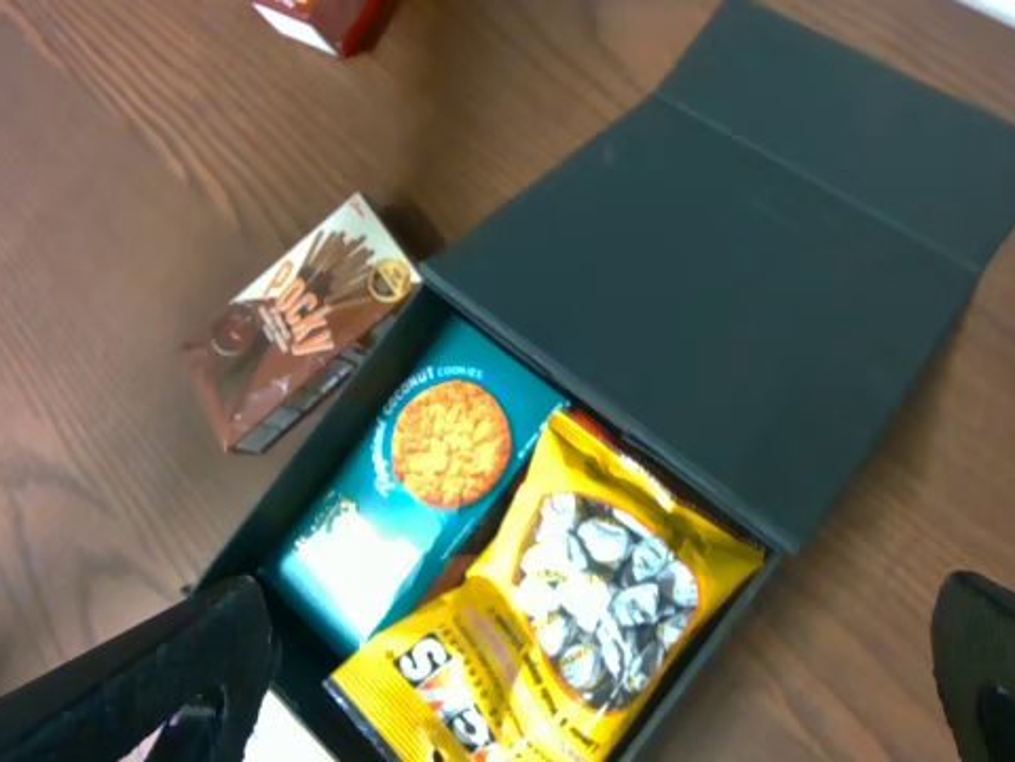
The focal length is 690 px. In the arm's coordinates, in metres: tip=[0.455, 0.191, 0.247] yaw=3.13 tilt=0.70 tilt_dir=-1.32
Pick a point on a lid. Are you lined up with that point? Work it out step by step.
Lid: pixel (726, 271)
Spot straight below the gripper: (693, 575)
Gap right in the picture ≈ 0.018 m
Gap up in the picture ≈ 0.136 m
Picture right, in the arm's axes = (cos(yaw), sin(yaw)) = (cos(3.13), sin(3.13)) = (-1.000, 0.012)
Picture up, in the arm's axes = (-sin(yaw), cos(yaw)) = (-0.012, -1.000)
Move = gap right × picture right + gap up × picture up = 0.018 × (-1.000, 0.012) + 0.136 × (-0.012, -1.000) = (-0.020, -0.136) m
Goal = tip + move = (0.455, 0.191) + (-0.020, -0.136) = (0.435, 0.055) m
Distance to move = √((-0.020)² + (-0.136)²) = 0.137 m
Lined up (within 0.02 m)? 0.137 ≥ 0.02, so no
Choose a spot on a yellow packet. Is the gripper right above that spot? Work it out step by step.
Yellow packet: pixel (514, 674)
Spot straight below the gripper: (693, 575)
Gap right in the picture ≈ -0.077 m
Gap up in the picture ≈ -0.042 m
Picture right, in the arm's axes = (cos(yaw), sin(yaw)) = (cos(3.13), sin(3.13)) = (-1.000, 0.012)
Picture up, in the arm's axes = (-sin(yaw), cos(yaw)) = (-0.012, -1.000)
Move = gap right × picture right + gap up × picture up = -0.077 × (-1.000, 0.012) + (-0.042) × (-0.012, -1.000) = (0.078, 0.041) m
Goal = tip + move = (0.455, 0.191) + (0.078, 0.041) = (0.533, 0.232) m
Distance to move = √(0.078² + 0.041²) = 0.088 m
Lined up (within 0.02 m)? 0.088 ≥ 0.02, so no
